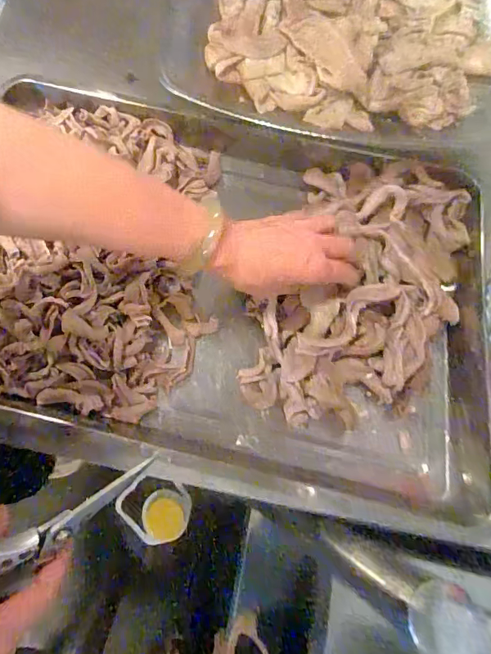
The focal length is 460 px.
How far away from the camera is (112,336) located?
0.44 m

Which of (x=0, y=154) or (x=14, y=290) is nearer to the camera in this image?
(x=0, y=154)

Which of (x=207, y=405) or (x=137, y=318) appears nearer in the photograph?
(x=137, y=318)

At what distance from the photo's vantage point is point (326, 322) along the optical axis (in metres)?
0.47

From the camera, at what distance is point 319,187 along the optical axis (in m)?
0.56

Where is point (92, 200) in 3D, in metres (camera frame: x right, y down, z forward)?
(-0.108, -0.090, 0.290)

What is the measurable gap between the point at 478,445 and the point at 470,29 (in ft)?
1.70

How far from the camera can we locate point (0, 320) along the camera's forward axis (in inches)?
16.58

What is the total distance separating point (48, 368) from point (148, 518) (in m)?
0.50

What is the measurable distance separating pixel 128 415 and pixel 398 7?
0.67 metres

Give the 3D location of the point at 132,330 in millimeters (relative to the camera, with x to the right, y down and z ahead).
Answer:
(-122, -2, 458)

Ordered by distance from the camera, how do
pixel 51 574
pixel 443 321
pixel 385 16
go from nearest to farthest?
pixel 443 321 < pixel 385 16 < pixel 51 574

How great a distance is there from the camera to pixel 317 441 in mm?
499

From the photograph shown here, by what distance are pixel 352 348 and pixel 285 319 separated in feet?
0.23

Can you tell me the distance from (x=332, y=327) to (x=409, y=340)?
83mm

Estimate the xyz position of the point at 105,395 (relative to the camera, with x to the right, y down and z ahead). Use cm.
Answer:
(-14.5, 6.2, 44.8)

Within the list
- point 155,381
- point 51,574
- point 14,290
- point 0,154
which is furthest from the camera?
point 51,574

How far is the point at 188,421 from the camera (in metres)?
0.47

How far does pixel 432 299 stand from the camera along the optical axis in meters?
0.51

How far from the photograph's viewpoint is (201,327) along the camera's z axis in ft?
1.64

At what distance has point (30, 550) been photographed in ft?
0.99

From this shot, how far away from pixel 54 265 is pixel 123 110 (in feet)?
0.73

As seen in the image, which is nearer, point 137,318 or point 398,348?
point 137,318
